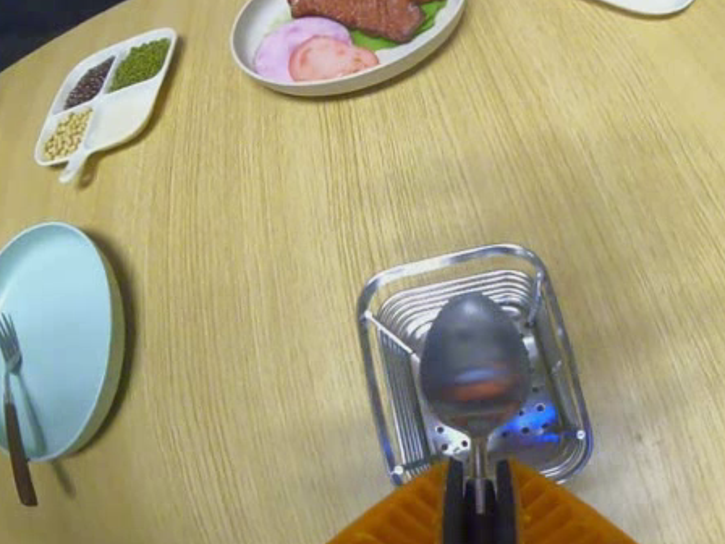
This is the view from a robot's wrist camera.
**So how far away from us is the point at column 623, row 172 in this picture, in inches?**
11.5 inches

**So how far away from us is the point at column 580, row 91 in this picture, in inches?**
12.6 inches

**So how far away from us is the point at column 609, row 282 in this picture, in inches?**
10.8 inches

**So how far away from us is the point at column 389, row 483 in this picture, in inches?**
10.7 inches

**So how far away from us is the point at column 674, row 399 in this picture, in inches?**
9.6 inches

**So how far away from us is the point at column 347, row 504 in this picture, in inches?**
10.8 inches

